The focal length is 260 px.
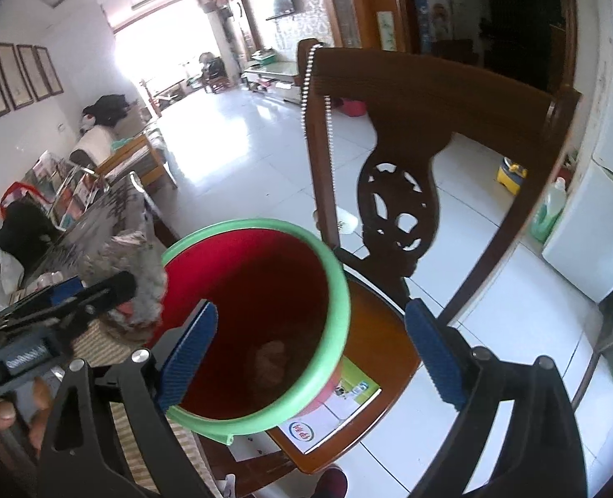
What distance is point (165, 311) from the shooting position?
28.9cm

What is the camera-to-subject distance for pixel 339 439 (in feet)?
1.107

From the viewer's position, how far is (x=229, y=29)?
3.135m

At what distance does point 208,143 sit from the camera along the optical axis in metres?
2.469

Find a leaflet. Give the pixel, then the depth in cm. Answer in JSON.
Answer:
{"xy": [334, 412], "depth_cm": 35.6}

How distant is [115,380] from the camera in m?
0.054

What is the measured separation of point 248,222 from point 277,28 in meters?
3.376

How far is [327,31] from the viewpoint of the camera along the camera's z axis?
5.837 feet

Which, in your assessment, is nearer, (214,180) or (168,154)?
(214,180)

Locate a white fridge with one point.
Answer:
[605, 229]

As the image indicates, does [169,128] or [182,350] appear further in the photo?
[169,128]

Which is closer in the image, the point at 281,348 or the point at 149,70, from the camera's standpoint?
the point at 281,348

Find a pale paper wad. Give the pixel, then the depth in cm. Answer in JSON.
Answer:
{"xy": [272, 358], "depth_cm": 33.2}

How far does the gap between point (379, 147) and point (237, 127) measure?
2.637 metres

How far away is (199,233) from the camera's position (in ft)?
1.005

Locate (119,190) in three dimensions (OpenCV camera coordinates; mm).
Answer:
(-573, -166, 613)

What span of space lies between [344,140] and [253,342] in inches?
70.96

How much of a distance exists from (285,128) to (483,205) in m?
1.814

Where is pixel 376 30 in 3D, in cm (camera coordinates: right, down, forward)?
(54.3, -169.2, 139.7)

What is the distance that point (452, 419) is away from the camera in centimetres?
66.7
